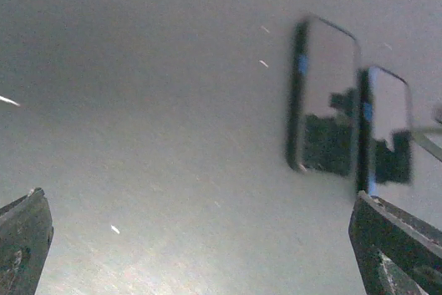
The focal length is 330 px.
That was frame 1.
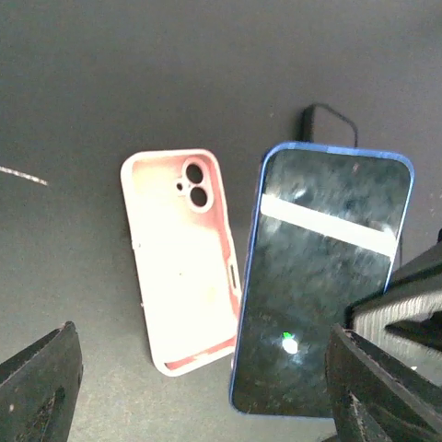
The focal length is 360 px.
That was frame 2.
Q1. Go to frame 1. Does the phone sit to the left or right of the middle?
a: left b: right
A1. b

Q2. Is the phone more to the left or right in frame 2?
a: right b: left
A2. a

